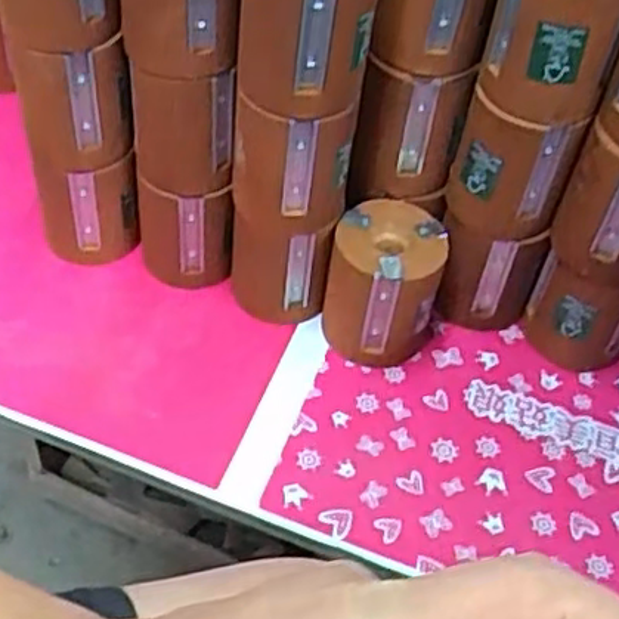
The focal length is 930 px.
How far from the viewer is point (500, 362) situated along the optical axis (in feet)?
2.375

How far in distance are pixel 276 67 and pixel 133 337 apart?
0.811 feet

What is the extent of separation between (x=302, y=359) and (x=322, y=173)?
190mm

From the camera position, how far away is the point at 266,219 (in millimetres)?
662

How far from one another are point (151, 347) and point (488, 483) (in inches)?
10.32

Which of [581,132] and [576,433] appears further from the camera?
[576,433]

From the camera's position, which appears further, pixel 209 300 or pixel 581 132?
pixel 209 300

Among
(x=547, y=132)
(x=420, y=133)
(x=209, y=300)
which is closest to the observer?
(x=547, y=132)

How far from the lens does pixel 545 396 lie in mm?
711

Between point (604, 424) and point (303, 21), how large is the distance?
372mm

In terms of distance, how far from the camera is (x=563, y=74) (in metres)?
0.567

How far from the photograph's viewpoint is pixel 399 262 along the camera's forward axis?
0.656 meters

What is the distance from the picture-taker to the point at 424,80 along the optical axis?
623mm

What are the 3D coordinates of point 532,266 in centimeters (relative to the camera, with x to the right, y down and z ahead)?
(16.6, -3.2, 70.0)

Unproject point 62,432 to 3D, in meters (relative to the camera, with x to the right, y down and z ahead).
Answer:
(-0.171, 0.085, 0.646)

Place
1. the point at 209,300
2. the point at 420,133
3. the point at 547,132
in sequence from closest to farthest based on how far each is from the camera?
the point at 547,132, the point at 420,133, the point at 209,300

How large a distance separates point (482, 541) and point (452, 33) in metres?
0.333

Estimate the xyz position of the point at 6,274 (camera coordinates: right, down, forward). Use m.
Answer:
(-0.240, -0.028, 0.732)

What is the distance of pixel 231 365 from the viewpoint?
69.1 cm

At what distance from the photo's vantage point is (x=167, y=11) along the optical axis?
0.569 meters

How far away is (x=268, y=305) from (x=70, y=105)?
0.209 meters

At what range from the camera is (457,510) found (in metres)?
0.644

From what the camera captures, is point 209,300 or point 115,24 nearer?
point 115,24
